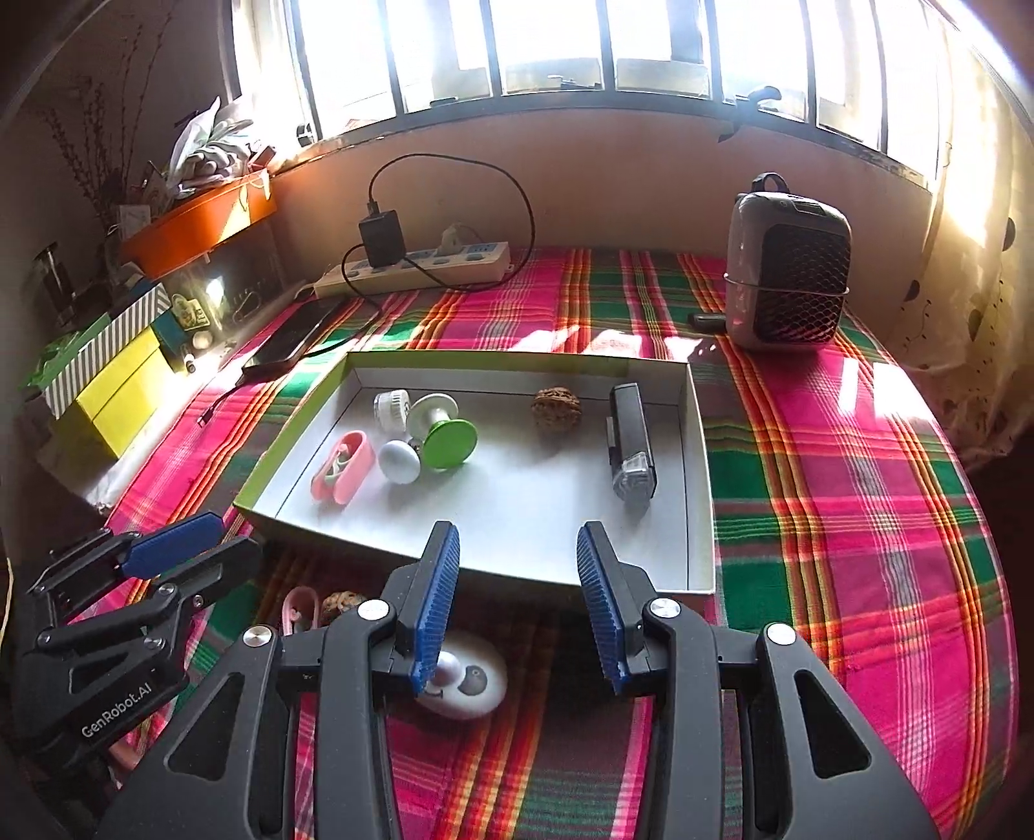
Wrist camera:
I need the width of the walnut at (554, 406). Answer in mm. Number only.
=> 29
depth from camera for the walnut at (554, 406)
Answer in mm. Number only.
=> 229
Looking at this photo, what's the depth of the plaid cloth at (806, 529) (mm)? Number only.
=> 168
In terms of distance to the camera, which is greater: the power strip at (486, 260) or the rounded white dome gadget at (396, 459)?
=> power strip
